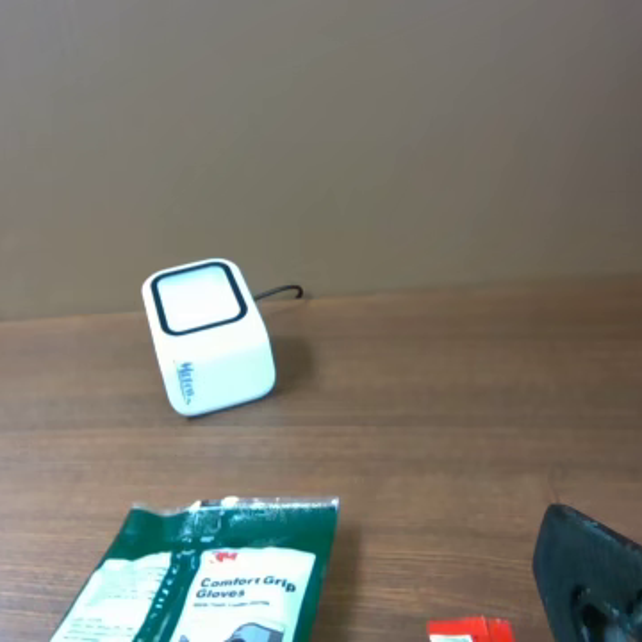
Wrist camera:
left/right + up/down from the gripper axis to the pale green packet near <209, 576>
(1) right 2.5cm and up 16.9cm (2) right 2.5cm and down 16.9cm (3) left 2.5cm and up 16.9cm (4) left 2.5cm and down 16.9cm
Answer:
4
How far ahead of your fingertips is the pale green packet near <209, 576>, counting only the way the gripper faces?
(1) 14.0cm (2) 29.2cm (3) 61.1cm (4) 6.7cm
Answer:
1
